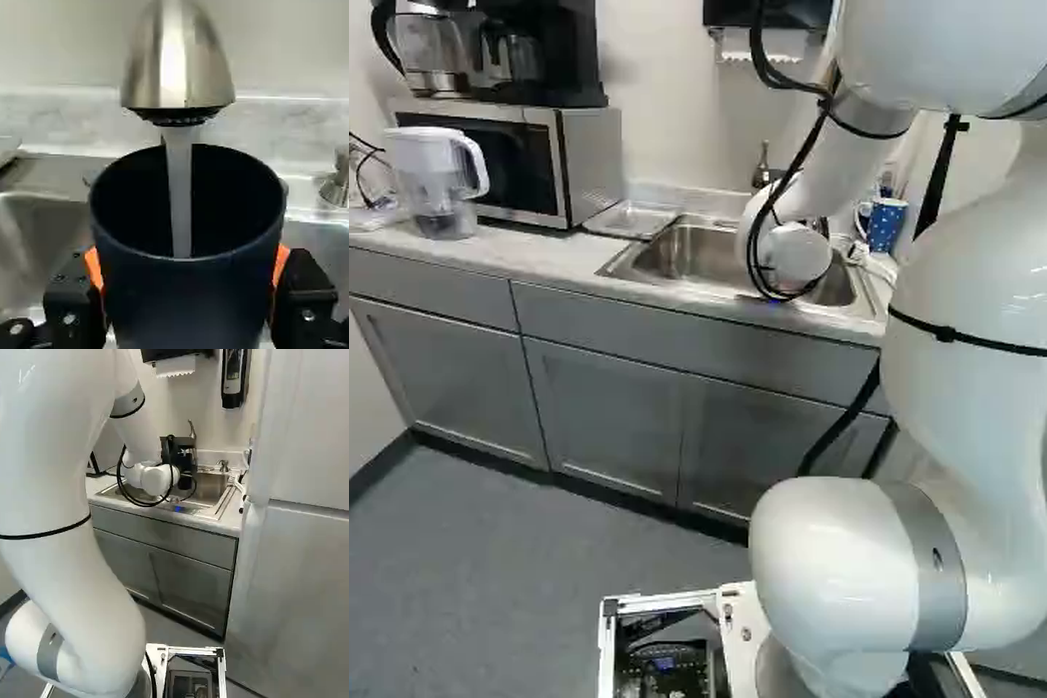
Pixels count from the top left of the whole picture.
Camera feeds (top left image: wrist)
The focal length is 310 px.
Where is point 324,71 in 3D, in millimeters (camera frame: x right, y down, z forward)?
(191, -131, 389)

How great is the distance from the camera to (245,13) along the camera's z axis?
378 millimetres

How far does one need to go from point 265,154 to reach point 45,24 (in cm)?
35.4

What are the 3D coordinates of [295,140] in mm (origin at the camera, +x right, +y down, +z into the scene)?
(162, -45, 410)

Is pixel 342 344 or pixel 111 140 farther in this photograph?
pixel 111 140

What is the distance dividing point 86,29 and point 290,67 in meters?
0.28

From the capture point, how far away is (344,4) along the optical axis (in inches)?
13.83

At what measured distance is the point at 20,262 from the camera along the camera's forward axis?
0.42 m

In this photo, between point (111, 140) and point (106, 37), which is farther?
point (111, 140)

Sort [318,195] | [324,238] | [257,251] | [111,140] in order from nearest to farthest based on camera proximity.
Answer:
[257,251]
[324,238]
[318,195]
[111,140]

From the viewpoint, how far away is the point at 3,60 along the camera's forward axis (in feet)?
1.56

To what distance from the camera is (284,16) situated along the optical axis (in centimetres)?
37.0

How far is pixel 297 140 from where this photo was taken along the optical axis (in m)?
0.41

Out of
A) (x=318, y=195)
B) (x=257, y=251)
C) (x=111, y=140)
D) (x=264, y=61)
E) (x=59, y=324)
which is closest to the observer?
(x=257, y=251)

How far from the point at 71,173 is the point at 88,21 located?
20.4cm

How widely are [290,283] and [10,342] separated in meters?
0.11

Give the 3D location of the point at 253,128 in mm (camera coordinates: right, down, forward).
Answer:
(106, -62, 418)

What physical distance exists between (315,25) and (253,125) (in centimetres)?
13.8

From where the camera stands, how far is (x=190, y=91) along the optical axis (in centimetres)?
11.5

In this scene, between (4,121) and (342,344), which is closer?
(342,344)

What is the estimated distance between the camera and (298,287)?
119 millimetres

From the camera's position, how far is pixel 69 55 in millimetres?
449

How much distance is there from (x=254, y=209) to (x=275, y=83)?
1.058 feet
